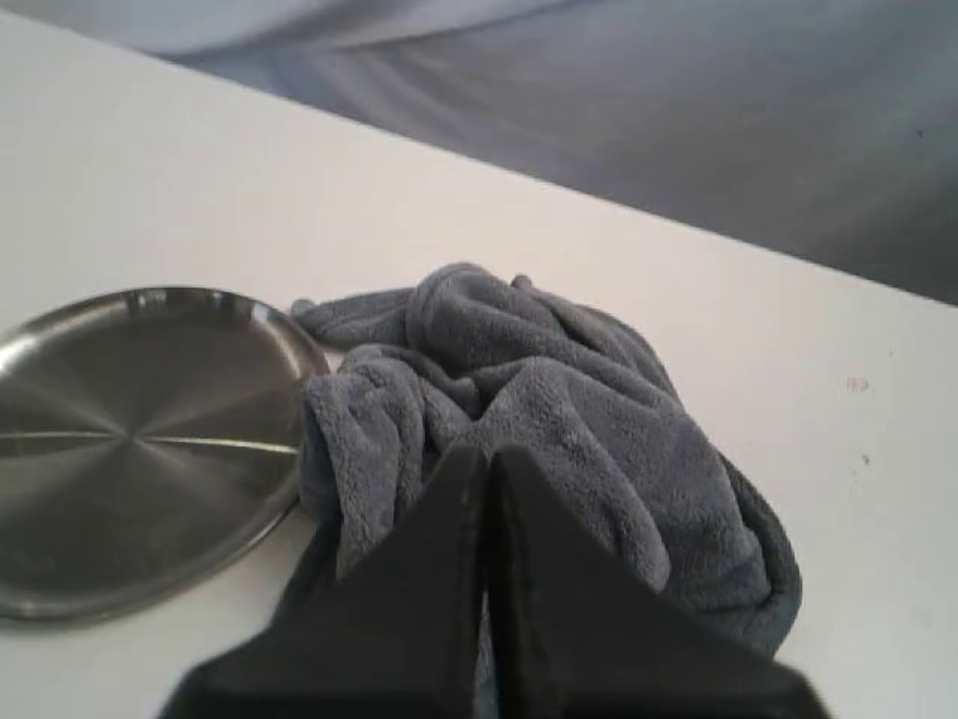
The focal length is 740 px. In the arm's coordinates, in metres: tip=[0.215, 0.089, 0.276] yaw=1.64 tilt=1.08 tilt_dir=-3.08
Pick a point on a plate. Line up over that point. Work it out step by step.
Plate: at (136, 435)
Spot straight below the gripper: below the picture
Gap right in the picture ≈ -0.216 m
Gap up in the picture ≈ 0.218 m
Picture right, in the arm's axes = (cos(yaw), sin(yaw)) = (cos(1.64), sin(1.64)) = (-0.069, 0.998)
Picture up, in the arm's axes = (-sin(yaw), cos(yaw)) = (-0.998, -0.069)
Move = gap right × picture right + gap up × picture up = -0.216 × (-0.069, 0.998) + 0.218 × (-0.998, -0.069) = (-0.203, -0.231) m
Target = tip + move = (0.215, 0.089) + (-0.203, -0.231) = (0.012, -0.142) m
Distance to move = √((-0.203)² + (-0.231)²) = 0.308 m
Lined up before the move (within 0.02 m)? 0.308 ≥ 0.02, so no
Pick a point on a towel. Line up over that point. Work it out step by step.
Towel: at (554, 390)
Spot straight below the gripper: below the picture
Gap right in the picture ≈ 0.048 m
Gap up in the picture ≈ 0.192 m
Picture right, in the arm's axes = (cos(yaw), sin(yaw)) = (cos(1.64), sin(1.64)) = (-0.069, 0.998)
Picture up, in the arm's axes = (-sin(yaw), cos(yaw)) = (-0.998, -0.069)
Move = gap right × picture right + gap up × picture up = 0.048 × (-0.069, 0.998) + 0.192 × (-0.998, -0.069) = (-0.195, 0.035) m
Target = tip + move = (0.215, 0.089) + (-0.195, 0.035) = (0.020, 0.124) m
Distance to move = √((-0.195)² + 0.035²) = 0.198 m
Lined up before the move (within 0.02 m)? 0.198 ≥ 0.02, so no
